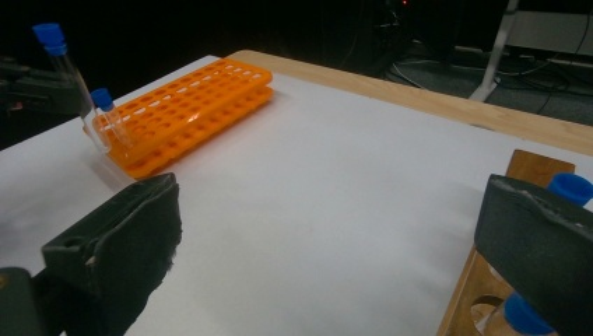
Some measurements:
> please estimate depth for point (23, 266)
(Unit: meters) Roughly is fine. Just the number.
0.30
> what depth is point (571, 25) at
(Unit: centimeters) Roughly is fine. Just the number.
123
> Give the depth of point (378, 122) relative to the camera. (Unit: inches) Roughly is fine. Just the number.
16
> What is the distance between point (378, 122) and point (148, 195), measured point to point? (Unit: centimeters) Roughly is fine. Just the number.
37
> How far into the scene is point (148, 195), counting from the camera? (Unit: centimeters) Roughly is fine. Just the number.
7
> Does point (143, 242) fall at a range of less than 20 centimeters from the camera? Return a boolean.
True
